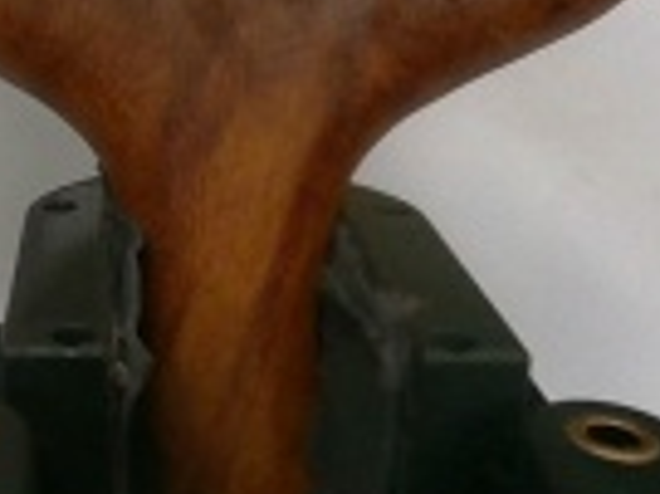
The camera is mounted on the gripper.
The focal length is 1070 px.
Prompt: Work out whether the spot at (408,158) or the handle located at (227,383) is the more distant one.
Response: the spot at (408,158)

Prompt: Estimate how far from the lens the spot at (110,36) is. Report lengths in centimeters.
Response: around 7.9 cm

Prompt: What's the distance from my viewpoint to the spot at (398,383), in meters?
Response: around 0.075 m

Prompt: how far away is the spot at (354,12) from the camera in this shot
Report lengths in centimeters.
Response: around 8.2 cm

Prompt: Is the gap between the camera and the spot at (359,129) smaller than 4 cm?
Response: no

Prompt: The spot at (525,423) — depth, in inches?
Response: around 2.9 in

